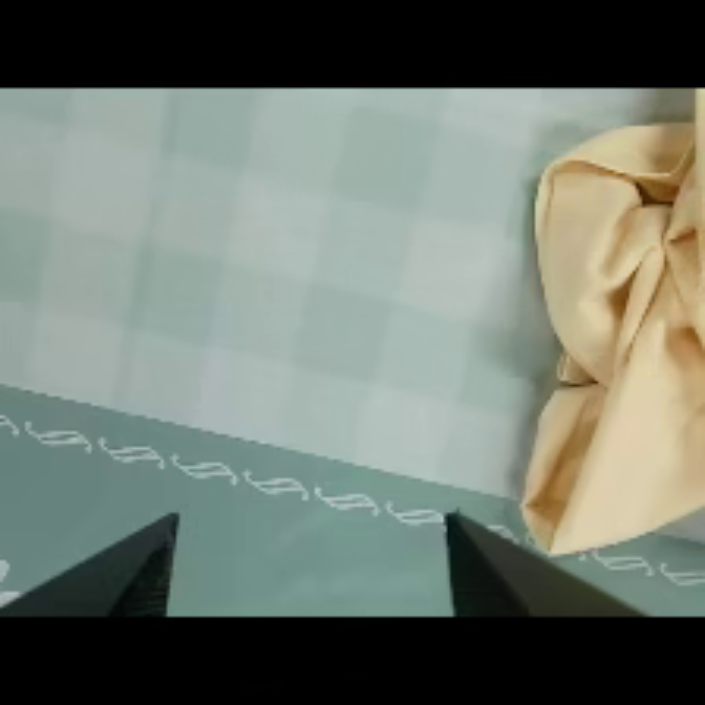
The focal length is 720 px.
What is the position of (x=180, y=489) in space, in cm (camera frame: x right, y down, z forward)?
(-6.0, 4.7, 34.7)

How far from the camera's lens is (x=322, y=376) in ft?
1.126

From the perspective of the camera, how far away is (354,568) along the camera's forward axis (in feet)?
1.164

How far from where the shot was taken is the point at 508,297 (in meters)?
0.339

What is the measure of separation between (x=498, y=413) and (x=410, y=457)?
47mm

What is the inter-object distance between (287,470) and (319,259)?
10.1 cm

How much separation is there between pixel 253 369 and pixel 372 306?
2.51 inches

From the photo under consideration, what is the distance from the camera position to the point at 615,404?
30.9 centimetres

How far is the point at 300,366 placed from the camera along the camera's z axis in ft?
1.123

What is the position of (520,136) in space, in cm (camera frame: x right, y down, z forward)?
(9.7, -11.5, 32.6)

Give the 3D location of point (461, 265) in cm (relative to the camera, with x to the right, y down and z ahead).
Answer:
(7.2, -5.9, 33.6)

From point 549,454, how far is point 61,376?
234 mm

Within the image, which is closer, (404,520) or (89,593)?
(89,593)

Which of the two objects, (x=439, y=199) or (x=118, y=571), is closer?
(x=118, y=571)

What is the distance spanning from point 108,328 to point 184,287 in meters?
0.040

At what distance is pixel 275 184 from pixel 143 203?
6.1cm

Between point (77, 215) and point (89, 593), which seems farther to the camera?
point (77, 215)

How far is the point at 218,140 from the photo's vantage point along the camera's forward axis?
0.323 meters

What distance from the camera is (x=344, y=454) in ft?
1.147

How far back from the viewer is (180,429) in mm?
346

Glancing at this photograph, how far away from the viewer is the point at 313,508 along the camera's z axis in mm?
349
